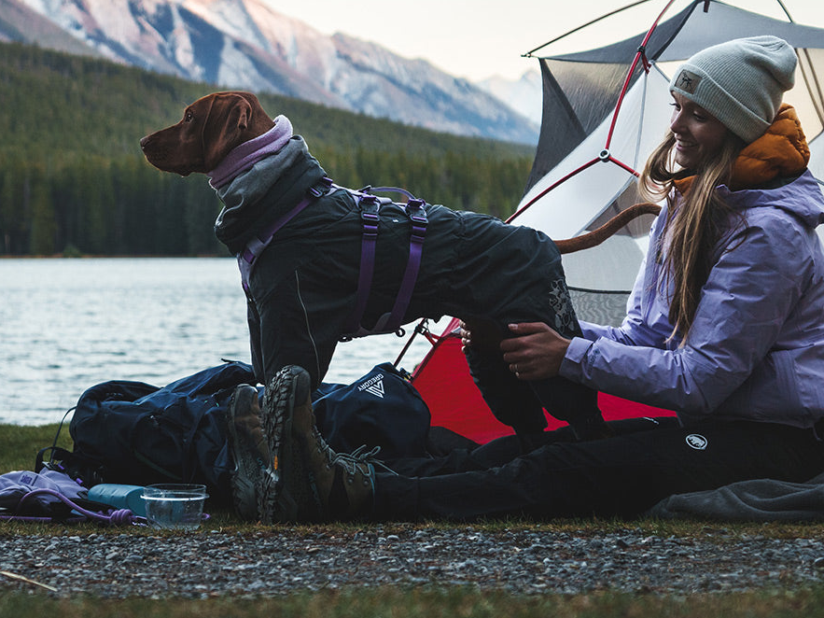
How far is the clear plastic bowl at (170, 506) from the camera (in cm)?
480.9
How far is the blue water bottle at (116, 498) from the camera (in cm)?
517.2
